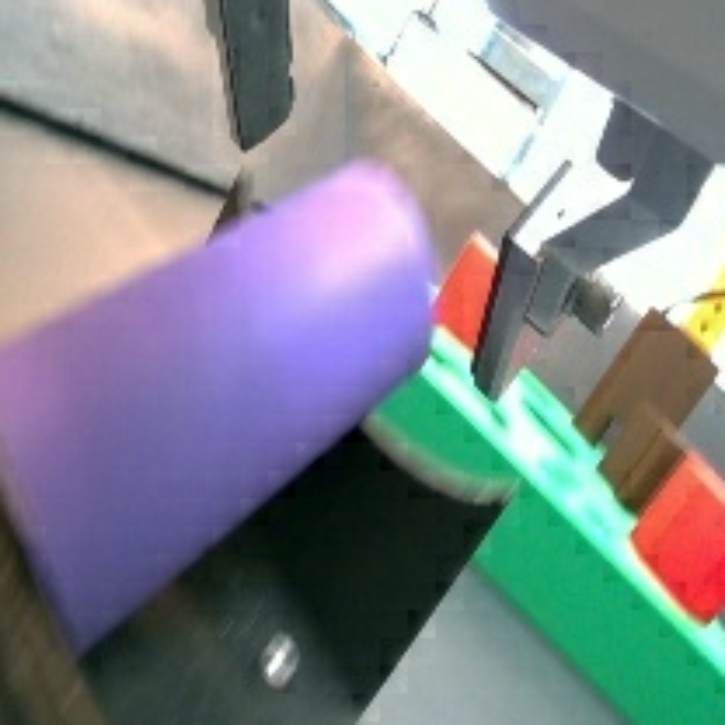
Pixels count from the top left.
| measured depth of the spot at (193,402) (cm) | 10.3 |
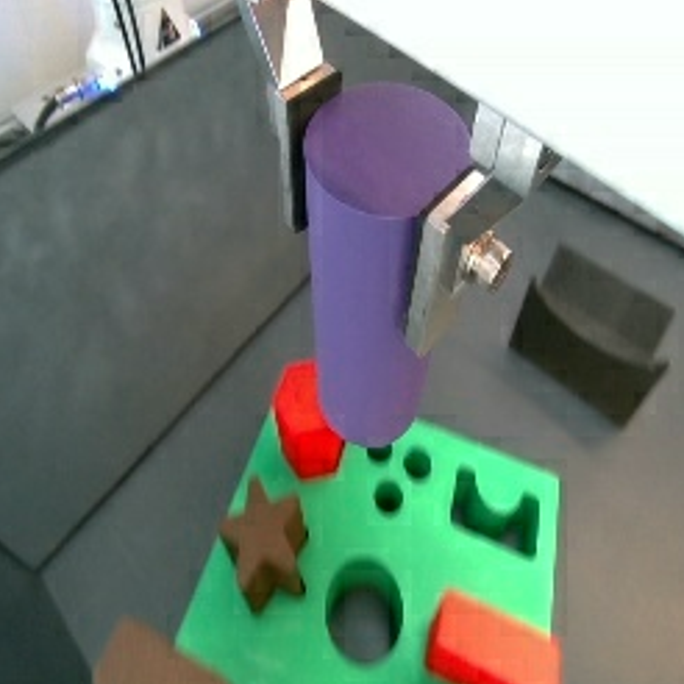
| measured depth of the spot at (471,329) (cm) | 46.8 |
